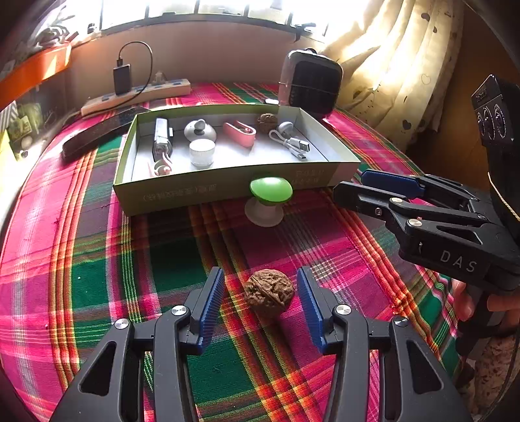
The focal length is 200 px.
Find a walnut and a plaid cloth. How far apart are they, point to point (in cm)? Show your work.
Walnut: pixel (269, 292), depth ≈ 10.5 cm
Plaid cloth: pixel (97, 260), depth ≈ 11.4 cm
Gap in the image plane ≈ 13.0 cm
Depth gap = 11.4 − 10.5 = 0.9 cm
Straight-line distance = √(gap in the image plane² + depth gap²) = √(13.0² + 0.9²) = 13.0 cm
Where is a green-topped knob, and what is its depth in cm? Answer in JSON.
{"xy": [270, 198], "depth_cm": 14.0}
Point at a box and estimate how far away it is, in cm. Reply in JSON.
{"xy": [195, 192], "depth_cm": 14.8}
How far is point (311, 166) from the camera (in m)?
0.174
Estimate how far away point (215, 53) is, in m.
0.400
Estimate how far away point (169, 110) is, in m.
0.206
